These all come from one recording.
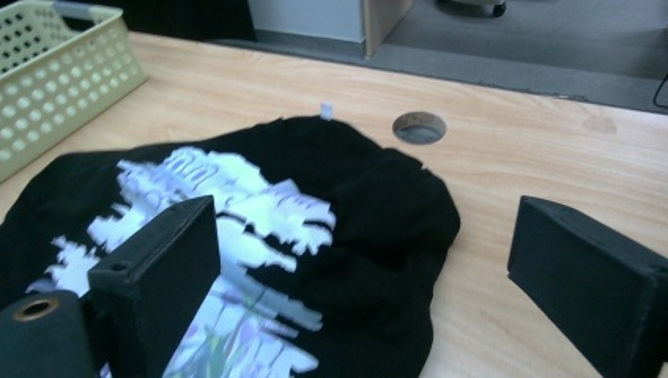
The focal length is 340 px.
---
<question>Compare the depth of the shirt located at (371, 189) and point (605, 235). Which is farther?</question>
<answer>The shirt located at (371, 189).</answer>
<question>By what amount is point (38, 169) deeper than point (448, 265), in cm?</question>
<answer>12.3 centimeters.</answer>
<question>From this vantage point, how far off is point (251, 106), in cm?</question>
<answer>37.9 centimeters.</answer>
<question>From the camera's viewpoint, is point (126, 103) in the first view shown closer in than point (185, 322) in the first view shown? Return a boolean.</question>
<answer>False</answer>
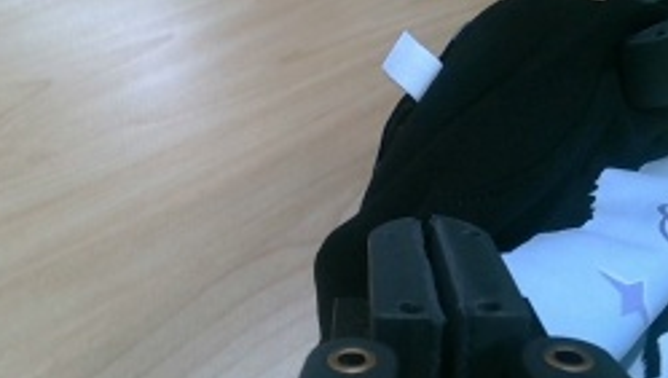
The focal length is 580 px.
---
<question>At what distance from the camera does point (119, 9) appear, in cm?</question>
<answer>35.1 centimeters.</answer>
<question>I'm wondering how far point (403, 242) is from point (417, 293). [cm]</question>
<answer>1.7 centimeters.</answer>
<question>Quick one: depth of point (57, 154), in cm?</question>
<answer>26.9 centimeters.</answer>
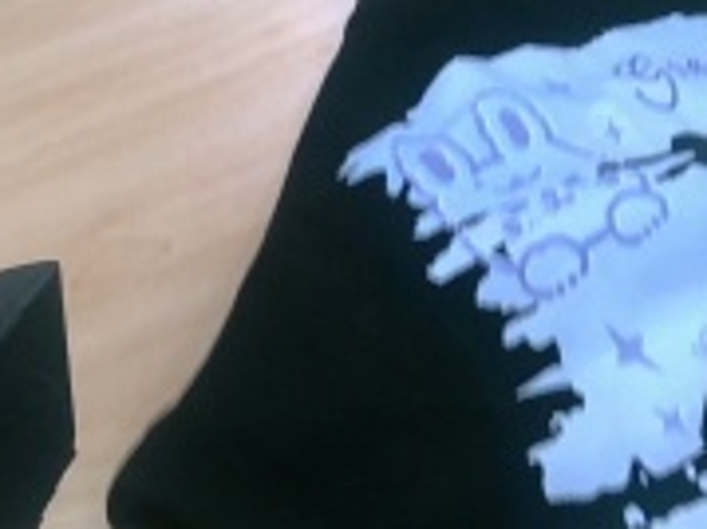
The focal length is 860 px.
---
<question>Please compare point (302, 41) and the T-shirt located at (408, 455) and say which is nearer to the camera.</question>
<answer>The T-shirt located at (408, 455).</answer>
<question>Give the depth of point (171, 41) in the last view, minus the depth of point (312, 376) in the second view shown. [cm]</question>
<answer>26.1 centimeters.</answer>
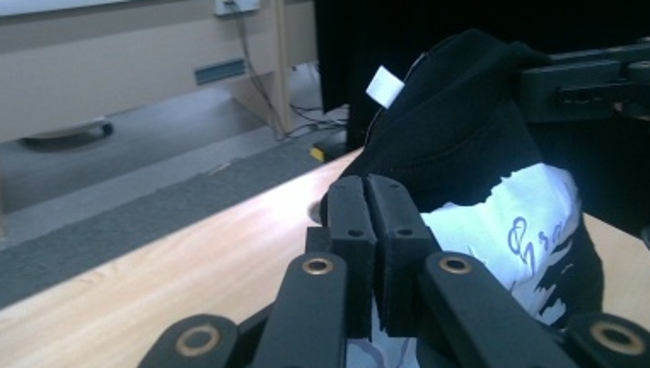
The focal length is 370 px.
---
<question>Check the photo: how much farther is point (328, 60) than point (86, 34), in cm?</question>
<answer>43.9 centimeters.</answer>
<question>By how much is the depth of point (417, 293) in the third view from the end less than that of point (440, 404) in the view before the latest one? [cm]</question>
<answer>13.7 centimeters.</answer>
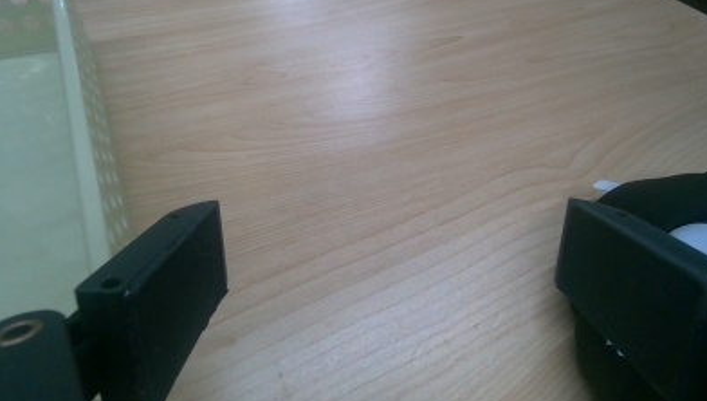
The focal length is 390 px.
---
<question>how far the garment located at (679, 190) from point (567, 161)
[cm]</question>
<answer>7.9 centimeters.</answer>
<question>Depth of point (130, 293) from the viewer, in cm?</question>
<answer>6.2 centimeters.</answer>
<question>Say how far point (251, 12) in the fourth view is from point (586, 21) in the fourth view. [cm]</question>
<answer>106.2 centimeters.</answer>
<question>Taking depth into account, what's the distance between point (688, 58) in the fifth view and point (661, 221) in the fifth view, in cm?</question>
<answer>29.9 centimeters.</answer>
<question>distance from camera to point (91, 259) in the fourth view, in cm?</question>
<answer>113.6 centimeters.</answer>
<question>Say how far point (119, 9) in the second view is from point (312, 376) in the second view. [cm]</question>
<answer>33.5 centimeters.</answer>
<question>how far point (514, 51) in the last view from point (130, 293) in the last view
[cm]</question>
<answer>37.2 centimeters.</answer>
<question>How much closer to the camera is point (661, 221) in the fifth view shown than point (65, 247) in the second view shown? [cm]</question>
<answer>5.0 centimeters.</answer>
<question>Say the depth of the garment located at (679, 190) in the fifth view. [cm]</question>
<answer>19.3 centimeters.</answer>
